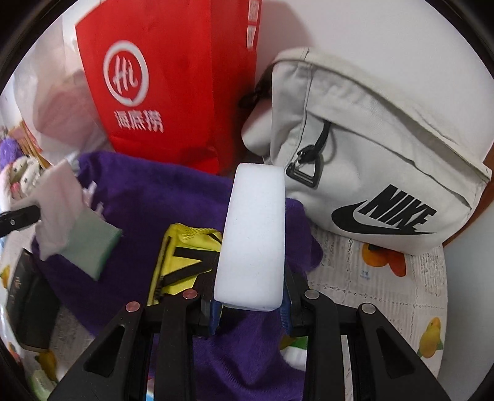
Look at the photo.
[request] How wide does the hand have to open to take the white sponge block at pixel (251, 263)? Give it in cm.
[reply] My estimate is 2.9 cm.
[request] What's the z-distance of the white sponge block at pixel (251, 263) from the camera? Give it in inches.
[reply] That's 3.2 in.
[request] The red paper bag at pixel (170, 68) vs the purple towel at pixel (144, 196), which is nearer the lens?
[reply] The red paper bag is in front.
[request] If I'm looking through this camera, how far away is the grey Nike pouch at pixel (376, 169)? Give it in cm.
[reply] Depth: 13.7 cm.
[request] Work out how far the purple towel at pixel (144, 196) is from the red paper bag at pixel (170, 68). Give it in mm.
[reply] Looks like 163 mm.
